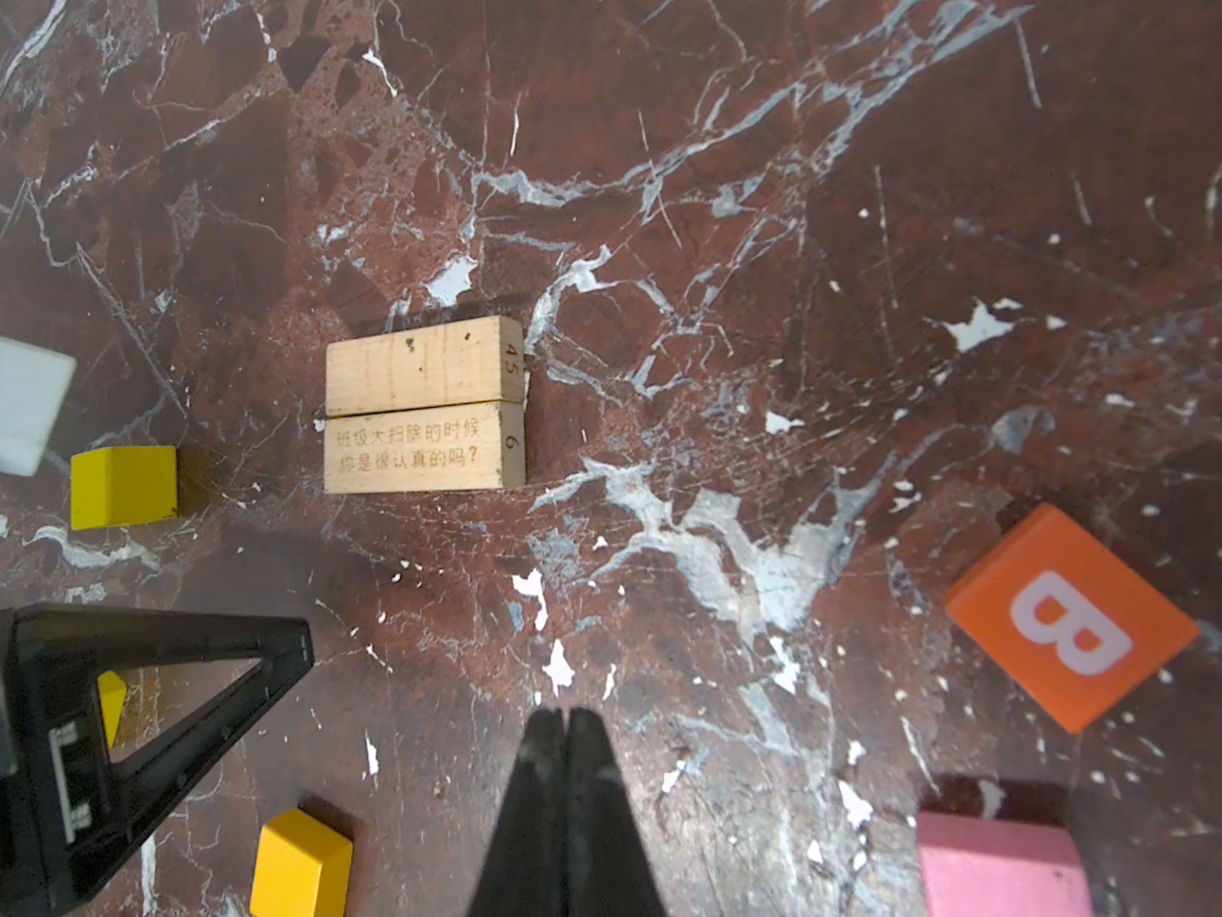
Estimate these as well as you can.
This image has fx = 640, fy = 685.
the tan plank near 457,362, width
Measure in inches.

1.0 inches

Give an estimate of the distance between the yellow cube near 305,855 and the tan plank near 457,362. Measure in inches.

6.5 inches

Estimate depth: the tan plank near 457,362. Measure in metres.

0.205 metres

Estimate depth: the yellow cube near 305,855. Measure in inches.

8.5 inches

